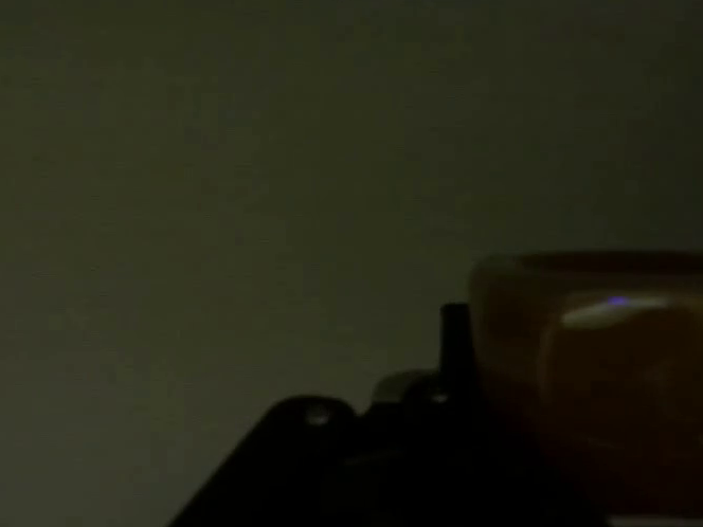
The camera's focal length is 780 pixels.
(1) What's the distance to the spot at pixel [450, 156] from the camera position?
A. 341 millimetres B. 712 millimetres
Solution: A
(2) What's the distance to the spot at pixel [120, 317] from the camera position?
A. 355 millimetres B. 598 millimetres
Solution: A
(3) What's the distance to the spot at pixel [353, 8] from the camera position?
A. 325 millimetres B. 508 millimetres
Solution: A
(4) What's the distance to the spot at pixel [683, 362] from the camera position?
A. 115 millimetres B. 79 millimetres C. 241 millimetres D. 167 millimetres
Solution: A
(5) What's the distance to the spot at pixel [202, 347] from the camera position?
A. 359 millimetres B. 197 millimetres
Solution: A
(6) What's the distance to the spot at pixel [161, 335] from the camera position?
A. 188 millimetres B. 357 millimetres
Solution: B
